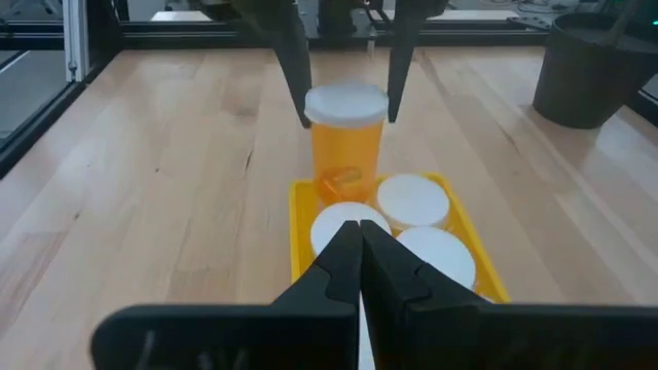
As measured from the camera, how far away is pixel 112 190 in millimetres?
301

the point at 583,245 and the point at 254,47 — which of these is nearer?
the point at 583,245

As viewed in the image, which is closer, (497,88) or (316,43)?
(497,88)

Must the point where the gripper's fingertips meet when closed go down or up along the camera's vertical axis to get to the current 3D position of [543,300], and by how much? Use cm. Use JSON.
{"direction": "down", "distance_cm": 6.3}

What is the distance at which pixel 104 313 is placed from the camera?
218mm

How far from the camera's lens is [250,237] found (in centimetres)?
26.7

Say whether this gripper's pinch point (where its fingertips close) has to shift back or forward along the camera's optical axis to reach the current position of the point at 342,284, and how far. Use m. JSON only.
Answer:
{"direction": "back", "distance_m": 0.043}

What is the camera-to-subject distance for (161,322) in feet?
0.112

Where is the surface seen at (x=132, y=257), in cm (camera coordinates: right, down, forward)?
(-14.9, 5.4, 25.0)

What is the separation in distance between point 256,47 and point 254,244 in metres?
0.393

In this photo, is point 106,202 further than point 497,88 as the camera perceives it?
No

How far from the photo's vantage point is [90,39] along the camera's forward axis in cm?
47.1

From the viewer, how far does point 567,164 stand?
1.131 feet

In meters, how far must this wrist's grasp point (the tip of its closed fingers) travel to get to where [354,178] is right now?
0.093

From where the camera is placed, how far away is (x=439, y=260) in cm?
17.4

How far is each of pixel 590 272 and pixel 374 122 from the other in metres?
0.215

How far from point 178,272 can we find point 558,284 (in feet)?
0.916

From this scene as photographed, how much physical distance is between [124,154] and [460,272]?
33.1 centimetres

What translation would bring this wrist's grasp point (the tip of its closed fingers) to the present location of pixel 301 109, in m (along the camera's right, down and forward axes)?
(-0.027, -0.063, 0.086)

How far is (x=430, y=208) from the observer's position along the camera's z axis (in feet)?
0.679

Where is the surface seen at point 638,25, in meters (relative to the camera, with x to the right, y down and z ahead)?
(0.335, -0.174, 0.360)

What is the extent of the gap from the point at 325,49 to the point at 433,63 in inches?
6.77

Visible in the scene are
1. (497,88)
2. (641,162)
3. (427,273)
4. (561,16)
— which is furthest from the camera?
(497,88)

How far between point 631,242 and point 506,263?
117 millimetres

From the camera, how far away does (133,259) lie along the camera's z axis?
249 millimetres

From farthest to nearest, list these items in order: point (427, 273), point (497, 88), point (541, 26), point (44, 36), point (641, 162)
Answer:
point (541, 26) > point (44, 36) > point (497, 88) > point (641, 162) > point (427, 273)

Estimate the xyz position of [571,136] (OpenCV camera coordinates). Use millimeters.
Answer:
(280, -58, 384)
